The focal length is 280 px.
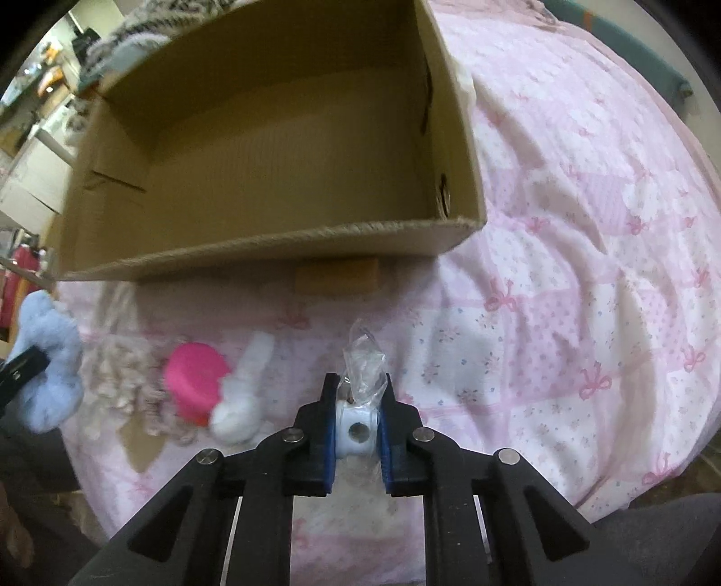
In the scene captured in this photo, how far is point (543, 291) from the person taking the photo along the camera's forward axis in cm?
13.9

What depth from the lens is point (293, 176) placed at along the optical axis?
0.608ft

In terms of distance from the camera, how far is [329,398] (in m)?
0.10

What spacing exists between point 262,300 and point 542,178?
23.3 cm

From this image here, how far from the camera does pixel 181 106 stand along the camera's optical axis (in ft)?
0.59

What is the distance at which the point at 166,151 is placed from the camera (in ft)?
0.64

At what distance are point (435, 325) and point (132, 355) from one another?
0.24m

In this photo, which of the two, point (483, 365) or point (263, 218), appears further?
point (263, 218)

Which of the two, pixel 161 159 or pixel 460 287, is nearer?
pixel 460 287

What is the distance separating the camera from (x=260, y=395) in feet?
0.51

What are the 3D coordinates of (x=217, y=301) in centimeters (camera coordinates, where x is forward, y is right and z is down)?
(17.9, -9.9, -0.8)

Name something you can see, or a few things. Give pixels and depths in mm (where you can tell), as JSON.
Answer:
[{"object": "pink patterned bedspread", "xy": [586, 270], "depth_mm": 137}, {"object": "clear plastic bag", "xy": [358, 428]}, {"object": "box", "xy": [270, 248]}, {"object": "beige rope toy", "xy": [121, 374]}]

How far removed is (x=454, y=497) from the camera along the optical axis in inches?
2.09

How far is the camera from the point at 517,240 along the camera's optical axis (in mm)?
153

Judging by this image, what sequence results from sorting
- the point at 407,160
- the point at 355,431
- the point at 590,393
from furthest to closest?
1. the point at 407,160
2. the point at 590,393
3. the point at 355,431

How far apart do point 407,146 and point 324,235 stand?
0.12 m

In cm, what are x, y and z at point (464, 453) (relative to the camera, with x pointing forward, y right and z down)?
(7.1, 3.2, 4.2)

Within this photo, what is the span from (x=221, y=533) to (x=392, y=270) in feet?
0.49
